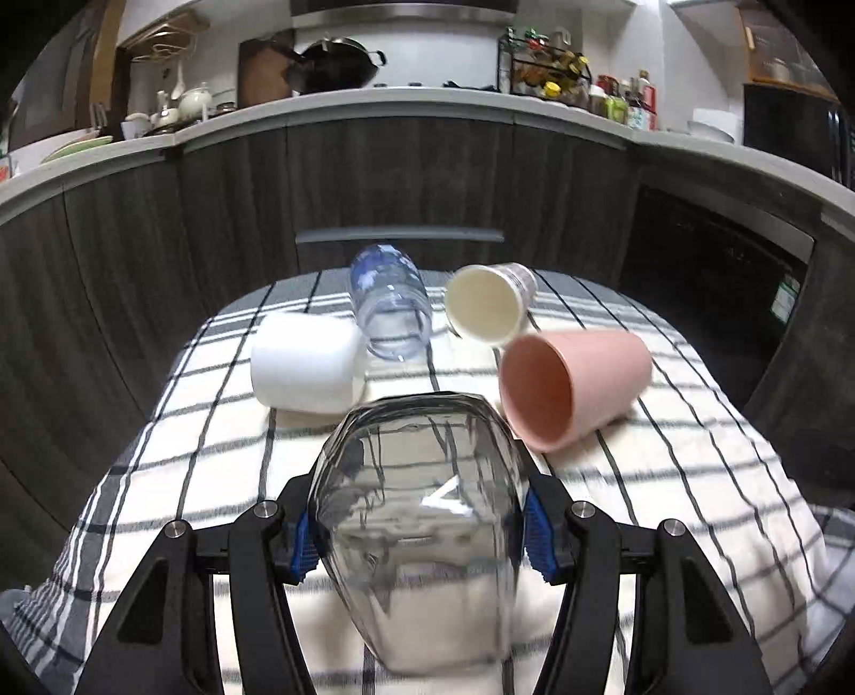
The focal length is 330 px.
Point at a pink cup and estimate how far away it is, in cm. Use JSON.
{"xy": [577, 385], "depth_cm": 15.9}
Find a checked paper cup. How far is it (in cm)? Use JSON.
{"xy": [491, 302], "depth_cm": 27.5}
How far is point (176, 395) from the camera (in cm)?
22.6
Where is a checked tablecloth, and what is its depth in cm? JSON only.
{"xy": [668, 481], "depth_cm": 17.0}
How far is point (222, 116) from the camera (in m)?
0.57
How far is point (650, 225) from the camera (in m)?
0.70
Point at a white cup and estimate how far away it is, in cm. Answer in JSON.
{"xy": [307, 364], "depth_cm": 18.4}
